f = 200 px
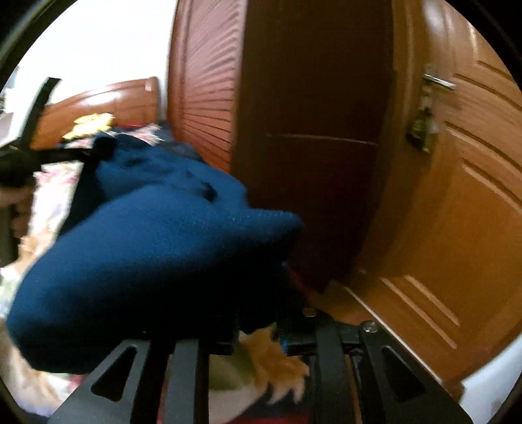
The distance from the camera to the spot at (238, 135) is 34.9 cm.
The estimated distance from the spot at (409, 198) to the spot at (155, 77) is 202.1 cm.
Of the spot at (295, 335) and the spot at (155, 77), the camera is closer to the spot at (295, 335).
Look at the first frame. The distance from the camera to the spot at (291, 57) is 29.4 cm.
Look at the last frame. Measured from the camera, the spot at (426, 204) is 46.1 cm away.
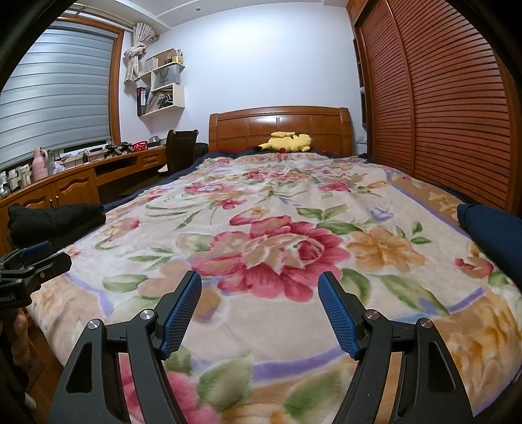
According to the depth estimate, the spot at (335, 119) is 164.1 cm from the camera.
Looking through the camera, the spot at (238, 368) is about 13.9 cm away.
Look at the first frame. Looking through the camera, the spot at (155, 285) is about 5.6 cm away.
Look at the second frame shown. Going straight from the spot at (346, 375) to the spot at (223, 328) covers 12.7 cm.
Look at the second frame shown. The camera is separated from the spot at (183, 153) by 163.8 cm.
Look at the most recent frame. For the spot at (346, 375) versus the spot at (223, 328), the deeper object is the spot at (223, 328).
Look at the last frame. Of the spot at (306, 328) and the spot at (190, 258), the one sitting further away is the spot at (190, 258).
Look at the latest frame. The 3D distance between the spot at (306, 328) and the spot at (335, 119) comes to 193.7 cm.
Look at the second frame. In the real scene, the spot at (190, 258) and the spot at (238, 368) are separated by 22.5 cm, point to point.
